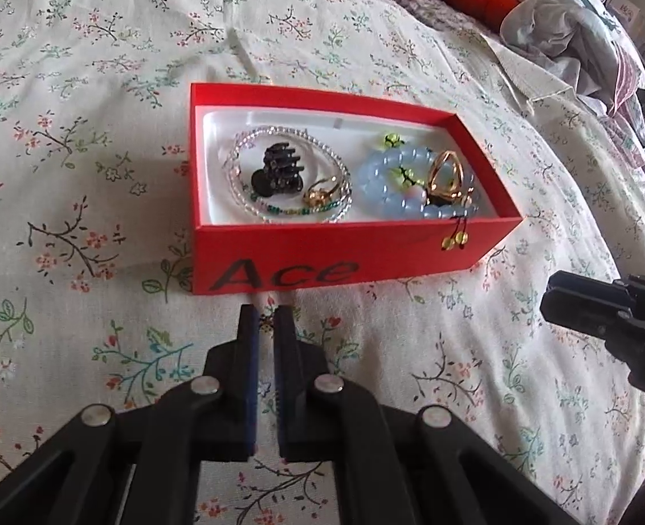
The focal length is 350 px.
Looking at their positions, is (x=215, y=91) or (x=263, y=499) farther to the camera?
(x=215, y=91)

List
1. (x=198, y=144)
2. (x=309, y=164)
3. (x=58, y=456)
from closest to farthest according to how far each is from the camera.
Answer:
(x=58, y=456), (x=198, y=144), (x=309, y=164)

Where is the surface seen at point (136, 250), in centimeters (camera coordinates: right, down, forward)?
(-9.1, -0.5, 15.7)

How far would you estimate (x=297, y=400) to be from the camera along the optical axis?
0.077m

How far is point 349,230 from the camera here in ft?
0.447

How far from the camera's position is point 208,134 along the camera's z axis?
156mm

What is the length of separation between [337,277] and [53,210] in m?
0.153

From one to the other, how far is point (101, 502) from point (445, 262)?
193mm

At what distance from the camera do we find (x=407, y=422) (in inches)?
3.02

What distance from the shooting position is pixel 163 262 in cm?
15.9

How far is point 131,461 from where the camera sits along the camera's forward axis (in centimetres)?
6.3

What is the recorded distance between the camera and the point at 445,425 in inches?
2.74

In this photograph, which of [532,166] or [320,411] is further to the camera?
[532,166]

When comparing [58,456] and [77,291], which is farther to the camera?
[77,291]

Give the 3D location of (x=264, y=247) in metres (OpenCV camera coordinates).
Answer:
(-0.022, -0.006, 0.133)

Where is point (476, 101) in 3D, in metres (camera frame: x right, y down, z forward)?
(0.214, -0.205, 0.403)

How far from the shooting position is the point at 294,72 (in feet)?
0.884

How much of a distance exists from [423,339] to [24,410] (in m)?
0.199

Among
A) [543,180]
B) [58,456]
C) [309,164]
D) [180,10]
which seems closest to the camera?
[58,456]

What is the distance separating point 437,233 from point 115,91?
23.3cm

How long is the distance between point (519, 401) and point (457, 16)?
73.3 centimetres

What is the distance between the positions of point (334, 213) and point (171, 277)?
0.083 m

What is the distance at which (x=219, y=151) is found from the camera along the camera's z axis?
0.156m
